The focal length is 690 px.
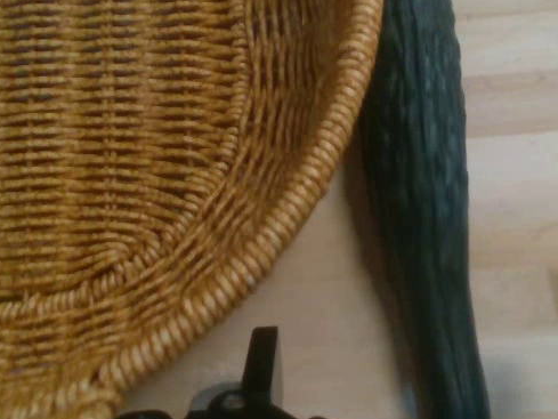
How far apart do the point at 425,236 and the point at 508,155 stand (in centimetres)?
5.3

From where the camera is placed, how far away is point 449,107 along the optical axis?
0.727 ft

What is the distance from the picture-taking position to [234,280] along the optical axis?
167 mm

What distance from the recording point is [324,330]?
23.0cm

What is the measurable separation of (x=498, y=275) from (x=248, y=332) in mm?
87

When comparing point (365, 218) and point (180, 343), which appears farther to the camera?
point (365, 218)

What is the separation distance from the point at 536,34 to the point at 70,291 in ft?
0.628

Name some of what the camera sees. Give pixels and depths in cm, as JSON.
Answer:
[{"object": "cucumber", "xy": [428, 215], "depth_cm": 21.5}]

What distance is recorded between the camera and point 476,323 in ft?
0.746

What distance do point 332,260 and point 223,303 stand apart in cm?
7.8

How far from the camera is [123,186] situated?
24.6 centimetres

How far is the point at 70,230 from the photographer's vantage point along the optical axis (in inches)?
9.57

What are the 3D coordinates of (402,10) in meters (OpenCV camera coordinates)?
(0.040, -0.065, 0.225)

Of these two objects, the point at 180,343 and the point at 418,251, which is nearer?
the point at 180,343

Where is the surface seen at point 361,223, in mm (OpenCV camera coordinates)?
(29, 5, 240)

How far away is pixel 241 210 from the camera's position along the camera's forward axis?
0.237 meters

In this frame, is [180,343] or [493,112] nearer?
[180,343]

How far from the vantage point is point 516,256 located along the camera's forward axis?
232mm
